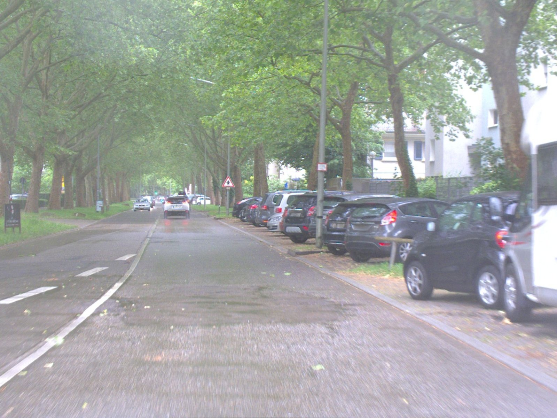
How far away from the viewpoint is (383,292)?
1947 cm

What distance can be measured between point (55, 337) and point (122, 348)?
1.41 meters

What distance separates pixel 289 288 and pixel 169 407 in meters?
11.4

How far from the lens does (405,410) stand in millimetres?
8847

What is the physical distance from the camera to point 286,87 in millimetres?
58226

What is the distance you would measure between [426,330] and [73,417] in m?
6.42

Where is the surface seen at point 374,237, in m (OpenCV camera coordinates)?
(2.09, 0.61, 25.95)

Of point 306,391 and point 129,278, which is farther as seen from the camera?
point 129,278

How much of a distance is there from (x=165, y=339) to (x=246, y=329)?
4.42 ft

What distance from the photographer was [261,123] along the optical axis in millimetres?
72416

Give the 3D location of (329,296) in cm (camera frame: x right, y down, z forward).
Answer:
(80, 136, 1873)

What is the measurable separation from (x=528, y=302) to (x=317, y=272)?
1069 centimetres

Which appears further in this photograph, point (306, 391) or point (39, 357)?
point (39, 357)

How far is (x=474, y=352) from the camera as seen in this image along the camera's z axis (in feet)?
39.1

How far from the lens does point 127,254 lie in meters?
32.0

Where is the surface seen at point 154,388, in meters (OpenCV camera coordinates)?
(-1.00, 1.43, 9.56)

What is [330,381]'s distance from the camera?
10.0 meters

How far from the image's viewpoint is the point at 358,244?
1058 inches

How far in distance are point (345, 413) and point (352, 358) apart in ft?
9.67

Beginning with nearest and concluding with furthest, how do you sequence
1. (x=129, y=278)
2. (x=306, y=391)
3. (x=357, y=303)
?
(x=306, y=391)
(x=357, y=303)
(x=129, y=278)

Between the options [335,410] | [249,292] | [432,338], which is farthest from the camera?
[249,292]

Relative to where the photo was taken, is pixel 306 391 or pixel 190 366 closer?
pixel 306 391

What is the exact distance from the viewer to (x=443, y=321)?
1479 centimetres
